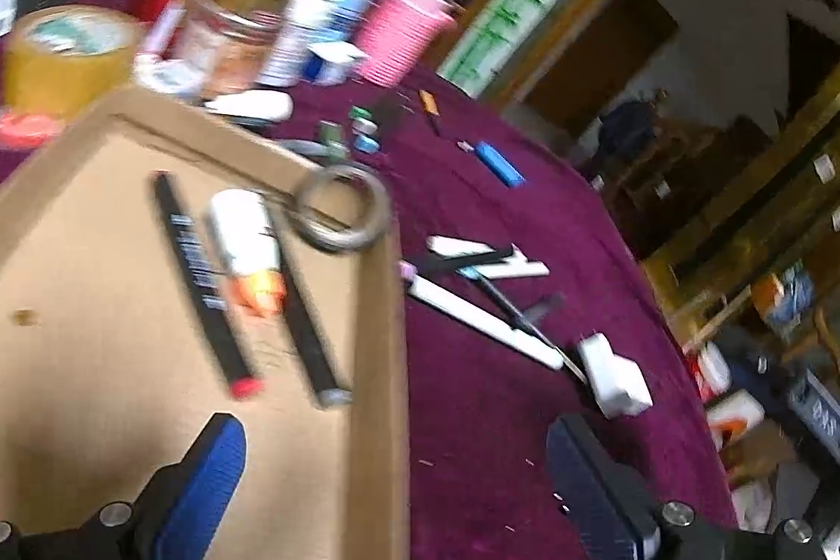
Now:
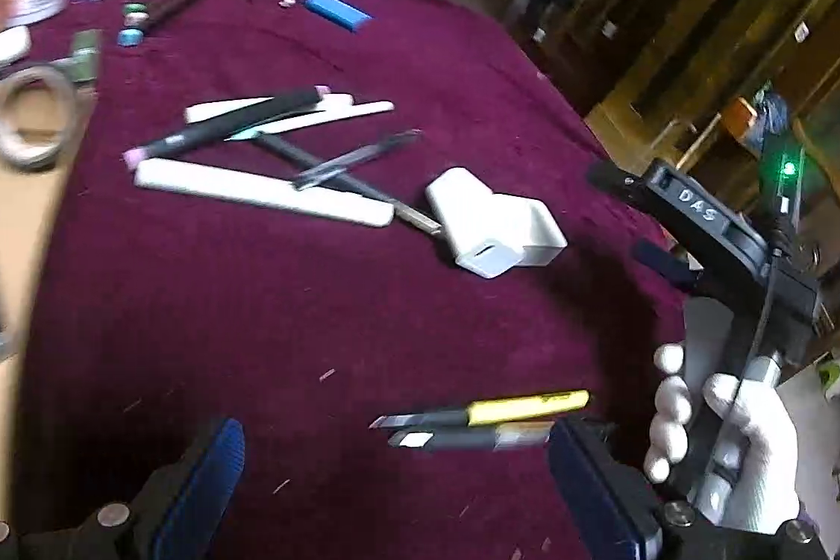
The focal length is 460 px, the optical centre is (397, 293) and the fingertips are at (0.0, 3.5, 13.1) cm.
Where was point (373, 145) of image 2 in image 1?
[547, 304]
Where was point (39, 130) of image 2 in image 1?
[327, 215]
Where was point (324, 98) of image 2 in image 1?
[513, 254]
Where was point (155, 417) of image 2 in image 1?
[448, 478]
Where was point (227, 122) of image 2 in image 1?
[462, 261]
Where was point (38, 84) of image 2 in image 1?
[350, 182]
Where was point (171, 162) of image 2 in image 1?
[429, 282]
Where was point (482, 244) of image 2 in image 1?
[615, 395]
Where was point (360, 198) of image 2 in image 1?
[542, 344]
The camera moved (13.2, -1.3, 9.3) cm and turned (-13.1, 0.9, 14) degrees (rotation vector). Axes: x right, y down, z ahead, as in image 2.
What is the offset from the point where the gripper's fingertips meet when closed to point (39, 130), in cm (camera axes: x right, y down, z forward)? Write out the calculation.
Match in image 1: (327, 215)
Lens distortion: too large to triangulate
Estimated depth ≈ 18.7 cm
Right of the camera ≈ -20.1 cm
Down from the camera ≈ -9.1 cm
Offset = (right, down, depth) - fingertips = (-20.1, -9.1, 18.7) - (0.0, 3.5, 13.1) = (-20.1, -12.6, 5.6) cm
Between the fingers? no
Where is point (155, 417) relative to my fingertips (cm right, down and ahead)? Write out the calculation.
Match in image 1: (448, 478)
Lens distortion: too large to triangulate
Estimated depth ≈ 15.6 cm
Right of the camera ≈ -9.4 cm
Down from the camera ≈ 4.8 cm
Offset = (right, down, depth) - fingertips = (-9.4, 4.8, 15.6) - (0.0, 3.5, 13.1) = (-9.4, 1.3, 2.5) cm
Between the fingers? no
